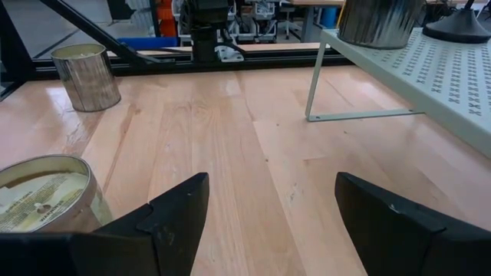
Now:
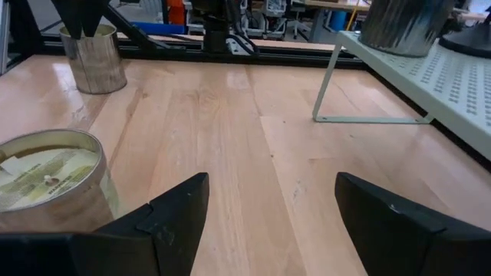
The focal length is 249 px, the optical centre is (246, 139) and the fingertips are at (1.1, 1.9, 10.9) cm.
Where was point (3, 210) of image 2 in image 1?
out of view
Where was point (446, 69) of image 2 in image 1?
[429, 58]
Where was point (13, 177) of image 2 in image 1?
[5, 208]
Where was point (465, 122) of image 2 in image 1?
[448, 111]
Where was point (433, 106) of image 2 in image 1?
[417, 98]
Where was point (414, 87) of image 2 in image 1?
[396, 79]
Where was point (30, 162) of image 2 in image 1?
[21, 191]
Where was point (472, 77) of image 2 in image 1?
[456, 65]
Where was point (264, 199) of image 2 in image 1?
[261, 205]
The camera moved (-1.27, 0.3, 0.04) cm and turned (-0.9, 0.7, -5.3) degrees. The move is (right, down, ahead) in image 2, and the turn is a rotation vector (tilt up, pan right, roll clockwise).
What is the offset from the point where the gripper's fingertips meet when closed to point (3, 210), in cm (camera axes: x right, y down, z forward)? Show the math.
In image 1: out of view, so can't triangulate
Estimated depth: about 13.1 cm
Right of the camera = (x - centre x) * depth / focal length = (3 - 246) * 13.1 / 249 = -12.8 cm
Down from the camera = (y - centre y) * depth / focal length = (210 - 139) * 13.1 / 249 = 3.7 cm
From the fingertips = (right, down, depth) - fingertips = (-12.8, 3.7, 13.1) - (1.1, 1.9, 10.9) = (-13.9, 1.8, 2.2) cm
Is that point where the fingertips would close? no
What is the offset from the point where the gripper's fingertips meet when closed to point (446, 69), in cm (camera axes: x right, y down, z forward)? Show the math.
In image 1: (429, 58)
Lens distortion: small
With the camera's turn undone = (429, 58) rotated by (0.9, -0.7, 5.3) degrees = (432, 71)
Parallax in x = 432 - 446 = -14 px
Pixels from centre = 432 - 246 = 186 px
Depth = (focal length * move right - pixels from centre * move ahead) / parallax = (249 * (-1.27) - 186 * 0.04) / (-14) = (-316.23 - 7.44) / (-14) = -323.67 / (-14) = 23.1 cm
Right of the camera: about 18.8 cm
Down from the camera: about -6.6 cm
From the fingertips = (right, down, depth) - fingertips = (18.8, -6.6, 23.1) - (1.1, 1.9, 10.9) = (17.7, -8.5, 12.2) cm
Is that point where the fingertips would close? no
